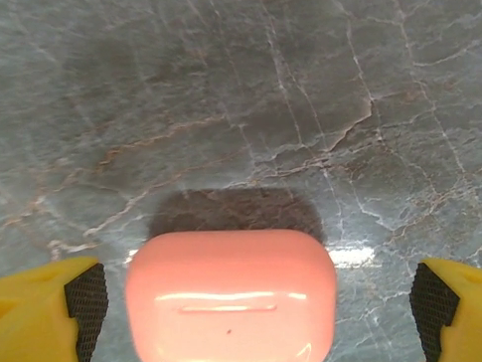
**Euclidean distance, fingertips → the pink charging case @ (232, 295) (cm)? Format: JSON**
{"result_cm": 1.5}

